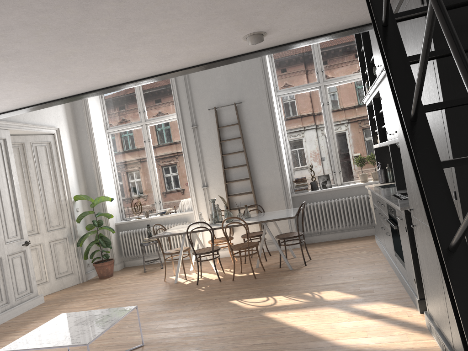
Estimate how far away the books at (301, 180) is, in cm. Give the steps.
Edge pixels: (293, 181), (307, 180)
Physical size ~ 26.3 cm
Apparent size = sqrt((307 - 293)**2 + (181 - 180)**2) = 14 px
Focal length ~ 410 px
Distance from the camera = focal length * physical size / apparent size = 410 * 26.3 / 14 = 770.2 cm
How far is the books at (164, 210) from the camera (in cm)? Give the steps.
Edge pixels: (157, 211), (171, 209)
Physical size ~ 29.6 cm
Apparent size = sqrt((171 - 157)**2 + (211 - 209)**2) = 14 px
Distance from the camera = focal length * physical size / apparent size = 410 * 29.6 / 14 = 866.9 cm
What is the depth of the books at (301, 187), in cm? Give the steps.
Edge pixels: (294, 188), (308, 186)
Physical size ~ 25.6 cm
Apparent size = sqrt((308 - 294)**2 + (188 - 186)**2) = 14 px
Distance from the camera = focal length * physical size / apparent size = 410 * 25.6 / 14 = 749.7 cm
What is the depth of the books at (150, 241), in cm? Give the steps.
Edge pixels: (143, 240), (156, 240)
Physical size ~ 25.9 cm
Apparent size = 156 - 143 = 13 px
Distance from the camera = focal length * physical size / apparent size = 410 * 25.9 / 13 = 816.8 cm
